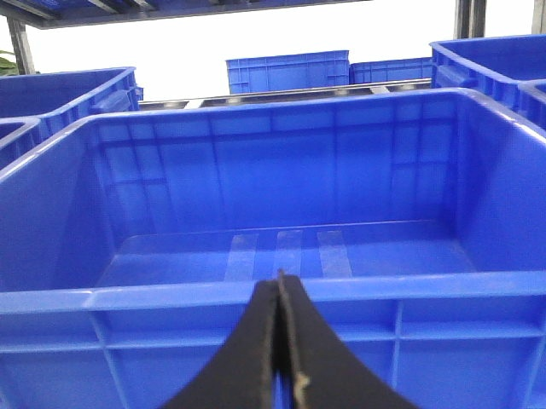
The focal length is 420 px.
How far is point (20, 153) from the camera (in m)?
0.44
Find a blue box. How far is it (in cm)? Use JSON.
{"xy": [412, 68], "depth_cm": 182.5}
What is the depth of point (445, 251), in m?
0.47
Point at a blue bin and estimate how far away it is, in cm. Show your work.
Location: (313, 70)
Opposite edges: (228, 77), (348, 67)
Size in pixels = √((348 − 228)² + (77 − 67)²) = 120 px
Physical size ≈ 42.8 cm
Distance from the camera = focal length × physical size / size in pixels = 420 × 42.8 / 120 = 149.8 cm
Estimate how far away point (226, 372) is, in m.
0.07
